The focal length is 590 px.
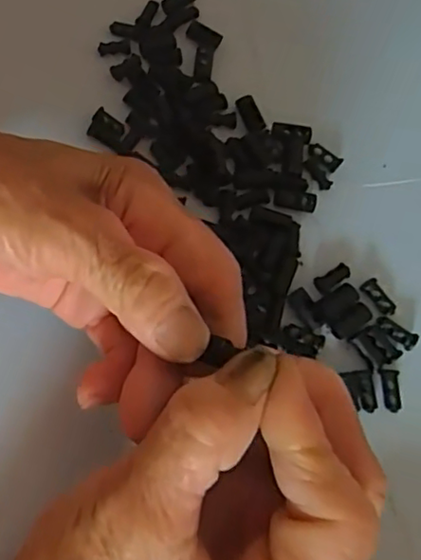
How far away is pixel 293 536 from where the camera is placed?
169 millimetres

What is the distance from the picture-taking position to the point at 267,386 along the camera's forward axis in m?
0.173

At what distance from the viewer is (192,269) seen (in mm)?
199

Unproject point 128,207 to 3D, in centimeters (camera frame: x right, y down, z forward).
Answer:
(-2.8, -2.5, 19.7)

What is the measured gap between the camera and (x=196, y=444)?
164 millimetres

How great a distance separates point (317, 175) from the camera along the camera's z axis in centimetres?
29.1

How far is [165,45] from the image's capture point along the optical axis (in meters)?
0.283

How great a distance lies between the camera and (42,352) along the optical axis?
263 mm

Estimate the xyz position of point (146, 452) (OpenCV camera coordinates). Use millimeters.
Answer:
(-19, 44, 168)

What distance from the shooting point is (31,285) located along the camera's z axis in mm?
218

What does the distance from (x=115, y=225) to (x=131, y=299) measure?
0.95 inches

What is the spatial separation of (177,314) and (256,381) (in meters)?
0.031

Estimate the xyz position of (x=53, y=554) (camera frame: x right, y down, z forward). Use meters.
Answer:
(-0.045, 0.073, 0.175)

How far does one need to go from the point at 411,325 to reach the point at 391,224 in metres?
0.048

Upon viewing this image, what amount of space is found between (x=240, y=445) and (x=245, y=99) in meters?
0.175

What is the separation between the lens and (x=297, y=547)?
16.8cm
